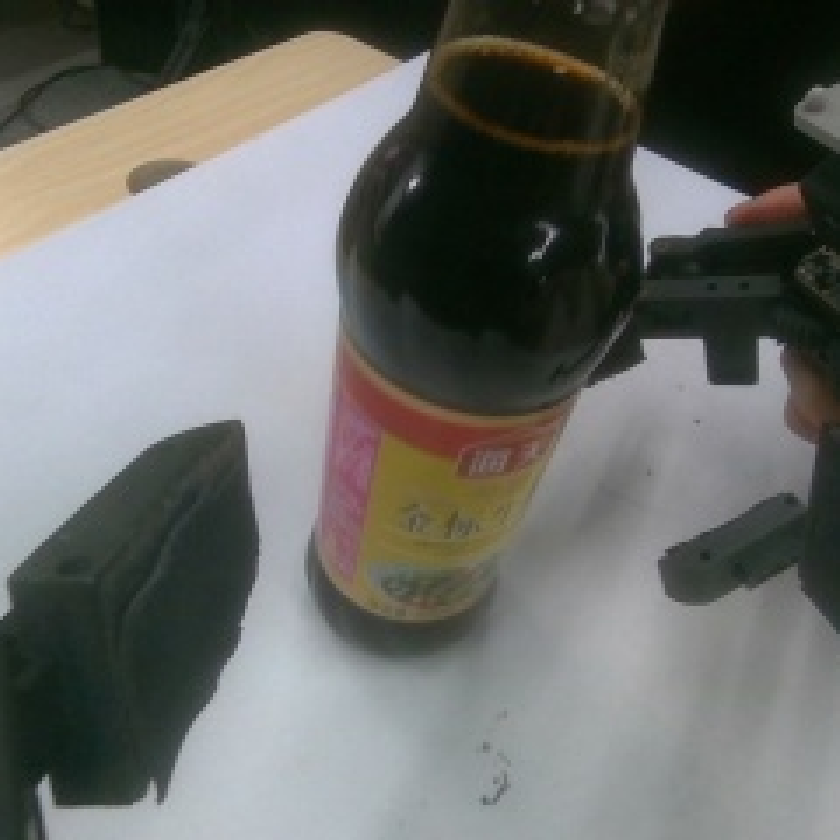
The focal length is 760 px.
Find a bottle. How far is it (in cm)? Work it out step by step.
Pixel: (477, 334)
Edge pixels: (342, 294), (631, 320)
Apparent span = √((631 - 342)² + (320 - 294)²) = 290 px
Actual span ≈ 5.9 cm
Distance from the camera = focal length × actual span / apparent span = 760 × 5.9 / 290 = 15.5 cm
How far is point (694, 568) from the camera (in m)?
0.19
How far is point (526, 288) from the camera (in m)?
0.14
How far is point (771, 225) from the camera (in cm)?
24.5
